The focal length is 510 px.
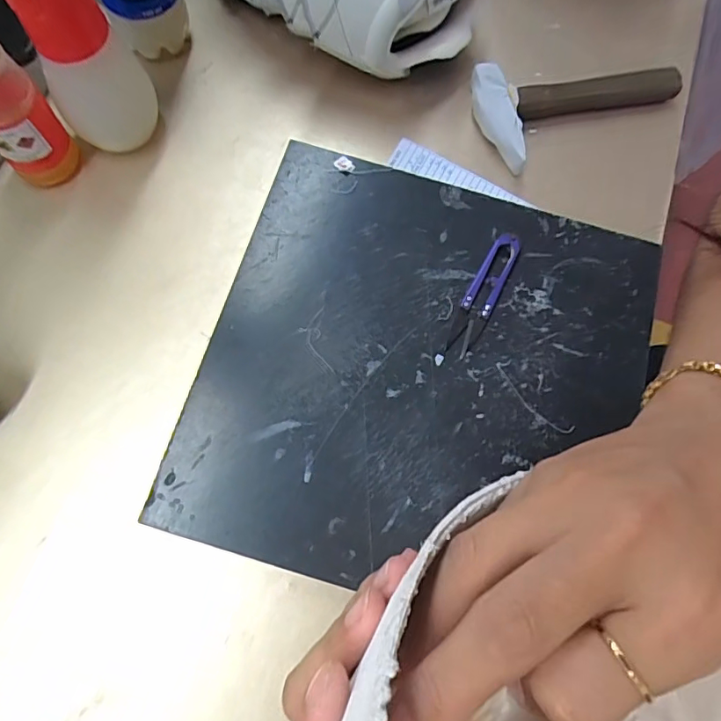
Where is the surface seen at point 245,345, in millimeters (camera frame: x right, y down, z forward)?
(-80, -10, 359)

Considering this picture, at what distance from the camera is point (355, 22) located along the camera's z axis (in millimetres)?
382

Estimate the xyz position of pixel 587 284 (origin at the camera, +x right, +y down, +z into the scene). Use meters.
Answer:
(0.171, -0.057, 0.385)

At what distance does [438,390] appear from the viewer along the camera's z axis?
1.169 feet

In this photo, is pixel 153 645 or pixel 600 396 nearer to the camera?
pixel 153 645

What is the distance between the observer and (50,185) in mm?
406

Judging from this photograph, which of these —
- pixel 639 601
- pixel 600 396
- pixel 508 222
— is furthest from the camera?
pixel 508 222

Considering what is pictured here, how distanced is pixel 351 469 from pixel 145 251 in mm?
237

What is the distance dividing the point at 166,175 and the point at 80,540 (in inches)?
11.26

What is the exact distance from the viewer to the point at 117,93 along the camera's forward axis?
388 millimetres

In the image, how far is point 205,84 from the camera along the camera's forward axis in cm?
44.4

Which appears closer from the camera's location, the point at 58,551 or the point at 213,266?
the point at 58,551

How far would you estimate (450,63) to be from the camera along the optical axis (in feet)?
1.420

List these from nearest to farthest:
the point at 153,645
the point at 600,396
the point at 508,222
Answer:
the point at 153,645
the point at 600,396
the point at 508,222

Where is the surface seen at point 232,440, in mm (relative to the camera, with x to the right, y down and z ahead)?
(-84, 53, 338)

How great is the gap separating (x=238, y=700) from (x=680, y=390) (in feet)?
1.007

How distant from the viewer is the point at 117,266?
0.400 metres

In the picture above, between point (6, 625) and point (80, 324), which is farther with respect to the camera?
point (80, 324)

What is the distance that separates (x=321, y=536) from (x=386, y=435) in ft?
0.253

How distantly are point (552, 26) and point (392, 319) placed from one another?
1.145 ft

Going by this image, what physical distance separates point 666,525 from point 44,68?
0.446 meters

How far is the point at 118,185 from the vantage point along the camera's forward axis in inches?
16.43

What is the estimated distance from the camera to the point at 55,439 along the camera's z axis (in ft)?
1.150
